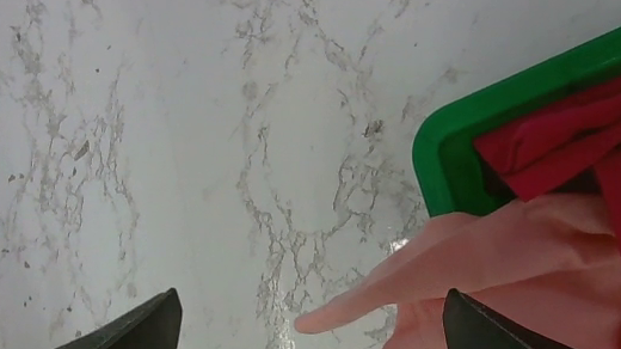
The salmon-pink shirt at pixel column 510, row 275 sits 7.0 cm from the gripper's fingertips.
The green bin at pixel column 498, row 108 sits 9.9 cm from the gripper's fingertips.
